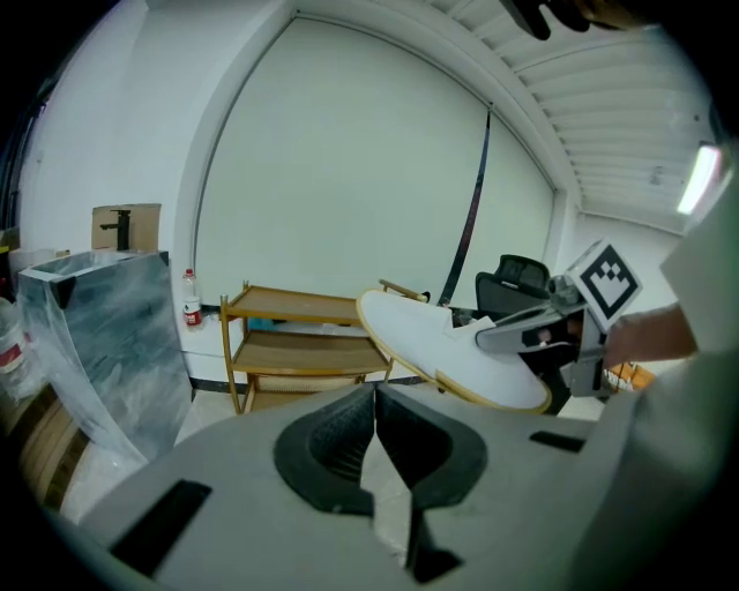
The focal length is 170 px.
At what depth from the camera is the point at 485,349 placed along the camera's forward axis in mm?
185

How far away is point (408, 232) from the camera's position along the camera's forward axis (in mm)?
1085

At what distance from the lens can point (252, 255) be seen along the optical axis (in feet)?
2.563

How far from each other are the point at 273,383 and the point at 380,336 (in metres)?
0.964

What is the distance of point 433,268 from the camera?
1.256 metres

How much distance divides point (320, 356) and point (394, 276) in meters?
0.690

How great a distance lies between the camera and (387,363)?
30.69 inches

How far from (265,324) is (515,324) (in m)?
0.996

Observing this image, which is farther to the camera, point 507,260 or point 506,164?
point 506,164

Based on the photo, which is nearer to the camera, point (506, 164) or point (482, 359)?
point (482, 359)

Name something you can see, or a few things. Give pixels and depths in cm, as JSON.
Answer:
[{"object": "slipper", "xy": [452, 353], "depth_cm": 19.3}]

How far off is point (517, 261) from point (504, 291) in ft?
0.618

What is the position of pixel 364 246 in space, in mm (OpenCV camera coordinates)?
(-34, -290, 1007)

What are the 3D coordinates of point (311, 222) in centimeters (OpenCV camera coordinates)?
(-31.0, -38.6, 85.1)

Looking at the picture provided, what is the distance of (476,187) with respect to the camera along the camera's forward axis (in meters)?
1.149

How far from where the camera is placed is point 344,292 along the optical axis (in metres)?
1.050

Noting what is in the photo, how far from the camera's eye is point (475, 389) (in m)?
0.165

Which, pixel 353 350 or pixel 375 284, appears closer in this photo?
pixel 353 350
